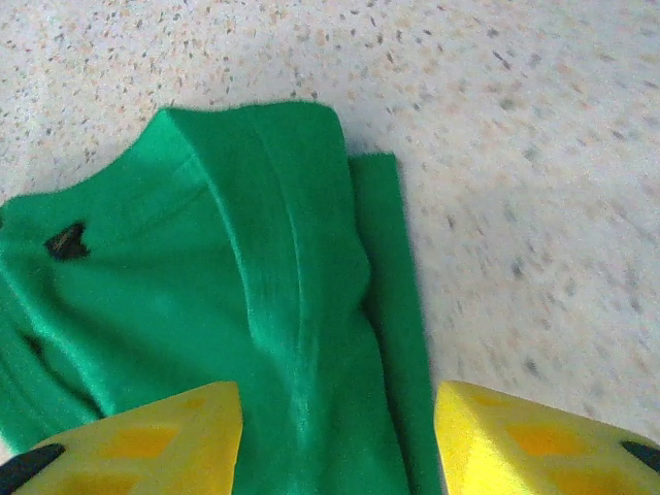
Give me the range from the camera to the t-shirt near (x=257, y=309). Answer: ~11.6 centimeters
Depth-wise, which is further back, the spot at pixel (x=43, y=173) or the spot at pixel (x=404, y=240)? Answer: The spot at pixel (x=43, y=173)
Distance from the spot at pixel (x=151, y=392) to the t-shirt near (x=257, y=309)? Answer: ~5.5 centimeters
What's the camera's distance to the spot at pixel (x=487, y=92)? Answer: ~12.7 centimeters
